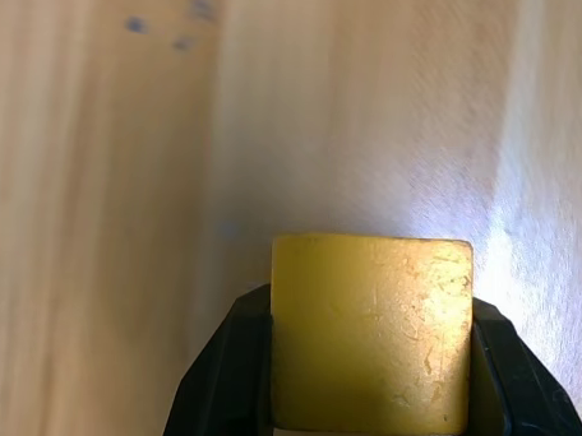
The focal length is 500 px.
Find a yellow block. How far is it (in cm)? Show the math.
Pixel: (369, 332)
Edges: (271, 331), (470, 340)
Apparent size = sqrt((470 - 271)^2 + (340 - 331)^2) = 199 px
Actual size ≈ 3.8 cm
Depth = focal length * actual size / apparent size = 500 * 3.8 / 199 = 9.5 cm
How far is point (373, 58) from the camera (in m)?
0.137
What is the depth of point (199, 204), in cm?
13.9
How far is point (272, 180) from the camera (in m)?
0.138
